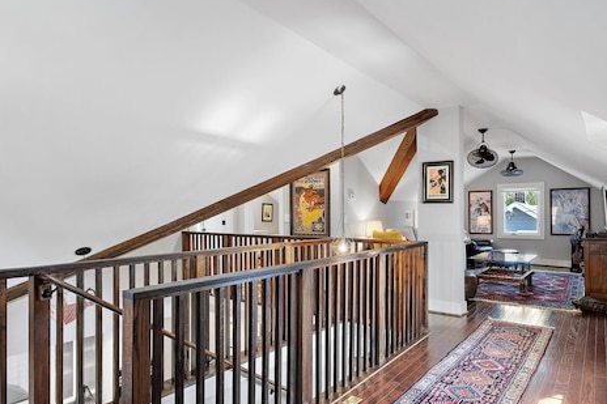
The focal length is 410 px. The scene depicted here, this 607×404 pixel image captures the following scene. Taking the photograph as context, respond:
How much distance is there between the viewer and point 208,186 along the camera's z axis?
14.8 ft

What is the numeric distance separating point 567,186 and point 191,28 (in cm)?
928

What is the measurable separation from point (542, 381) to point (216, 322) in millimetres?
2469

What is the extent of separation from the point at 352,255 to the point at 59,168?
221 centimetres

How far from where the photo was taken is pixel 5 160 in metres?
2.76

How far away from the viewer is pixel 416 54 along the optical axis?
3.34 m

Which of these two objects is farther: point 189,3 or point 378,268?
point 378,268

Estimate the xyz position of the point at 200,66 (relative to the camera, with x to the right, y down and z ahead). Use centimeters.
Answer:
(-65, -87, 271)

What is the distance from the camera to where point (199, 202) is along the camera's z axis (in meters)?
4.86

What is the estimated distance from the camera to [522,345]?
11.8ft

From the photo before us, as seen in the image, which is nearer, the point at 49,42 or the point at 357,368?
the point at 49,42

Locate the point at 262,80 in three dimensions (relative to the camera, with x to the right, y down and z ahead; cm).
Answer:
(-30, -92, 317)

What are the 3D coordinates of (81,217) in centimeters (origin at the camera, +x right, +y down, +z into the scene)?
(-206, 15, 391)

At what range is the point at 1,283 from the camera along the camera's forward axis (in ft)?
6.72

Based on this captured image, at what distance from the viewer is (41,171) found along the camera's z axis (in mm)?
3001

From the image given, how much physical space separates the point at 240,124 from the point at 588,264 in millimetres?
4683

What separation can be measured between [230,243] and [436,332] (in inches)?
127

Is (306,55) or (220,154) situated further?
(220,154)

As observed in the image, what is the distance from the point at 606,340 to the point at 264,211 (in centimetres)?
608

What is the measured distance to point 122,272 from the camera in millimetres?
6206

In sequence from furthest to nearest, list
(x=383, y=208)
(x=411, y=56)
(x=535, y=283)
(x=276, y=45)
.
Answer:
(x=383, y=208), (x=535, y=283), (x=411, y=56), (x=276, y=45)

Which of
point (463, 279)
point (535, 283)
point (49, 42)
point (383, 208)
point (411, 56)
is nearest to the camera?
point (49, 42)

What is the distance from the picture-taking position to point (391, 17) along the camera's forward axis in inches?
83.8
